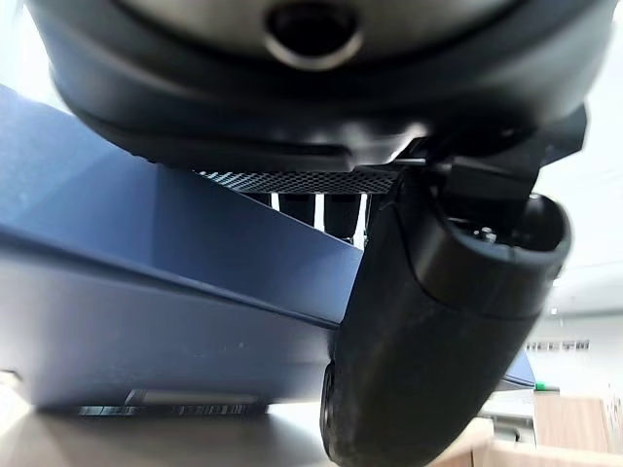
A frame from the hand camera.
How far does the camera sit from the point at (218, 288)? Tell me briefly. Approximately 6.9 centimeters.
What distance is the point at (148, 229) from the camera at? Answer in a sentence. The camera is 6.5 centimeters from the point at (148, 229).
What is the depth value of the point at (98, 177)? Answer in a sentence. I'd say 6.4 centimeters.
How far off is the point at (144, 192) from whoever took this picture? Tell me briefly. Estimated at 6.9 centimeters.
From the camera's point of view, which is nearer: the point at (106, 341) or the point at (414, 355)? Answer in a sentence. The nearer one is the point at (414, 355).
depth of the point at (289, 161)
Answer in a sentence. It's roughly 6.5 centimeters from the lens.
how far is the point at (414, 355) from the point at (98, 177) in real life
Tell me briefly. Estimated: 8.0 centimeters.
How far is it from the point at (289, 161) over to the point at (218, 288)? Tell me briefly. Looks like 3.3 centimeters.
